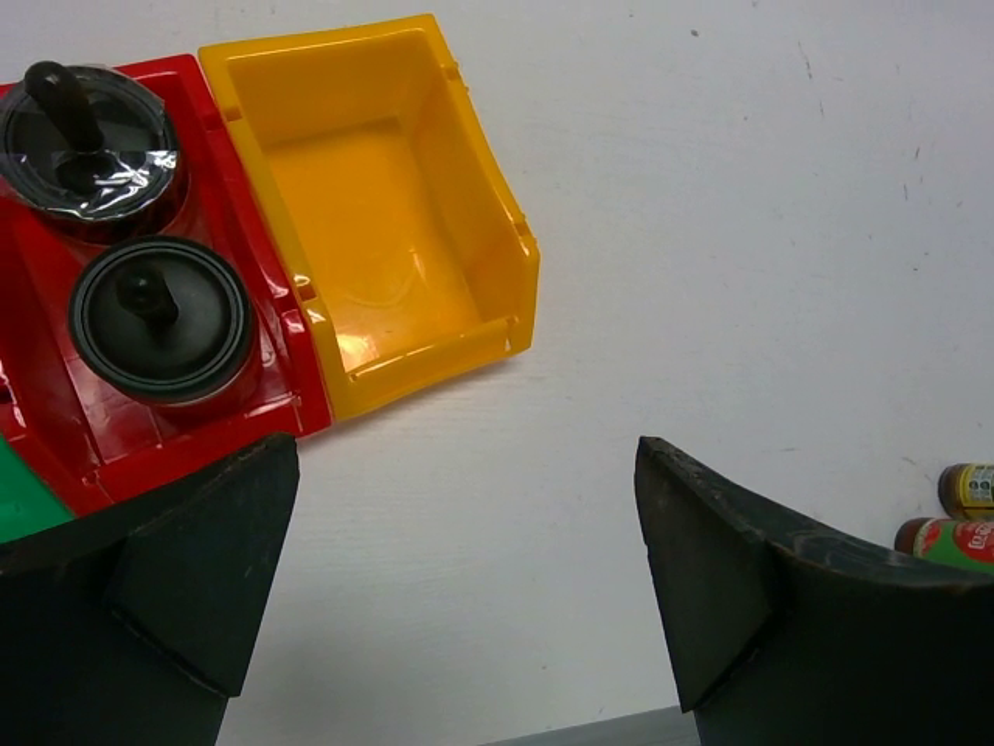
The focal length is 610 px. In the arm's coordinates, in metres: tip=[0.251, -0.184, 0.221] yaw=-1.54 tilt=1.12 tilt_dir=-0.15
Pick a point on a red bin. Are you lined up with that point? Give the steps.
Red bin: pixel (47, 404)
Going straight down, the gripper lands at: (349, 479)
Error right in the image ~ -0.135 m
Error up in the image ~ 0.026 m
Image right, in the arm's axes = (cos(yaw), sin(yaw)) = (cos(-1.54), sin(-1.54)) = (0.031, -1.000)
Image up, in the arm's axes = (-sin(yaw), cos(yaw)) = (1.000, 0.031)
Move = error right * image right + error up * image up = -0.135 * (0.031, -1.000) + 0.026 * (1.000, 0.031) = (0.022, 0.136) m
Goal = tip + move = (0.251, -0.184) + (0.022, 0.136) = (0.273, -0.048) m
Distance to move = sqrt(0.022**2 + 0.136**2) = 0.138 m
Lined up (within 0.02 m)? 0.138 >= 0.02, so no
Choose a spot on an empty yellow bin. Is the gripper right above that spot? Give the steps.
Empty yellow bin: pixel (373, 202)
Going straight down, the gripper lands at: (349, 479)
Error right in the image ~ 0.004 m
Error up in the image ~ 0.165 m
Image right, in the arm's axes = (cos(yaw), sin(yaw)) = (cos(-1.54), sin(-1.54)) = (0.031, -1.000)
Image up, in the arm's axes = (-sin(yaw), cos(yaw)) = (1.000, 0.031)
Move = error right * image right + error up * image up = 0.004 * (0.031, -1.000) + 0.165 * (1.000, 0.031) = (0.165, 0.001) m
Goal = tip + move = (0.251, -0.184) + (0.165, 0.001) = (0.416, -0.183) m
Distance to move = sqrt(0.165**2 + 0.001**2) = 0.165 m
Lined up (within 0.02 m)? 0.165 >= 0.02, so no
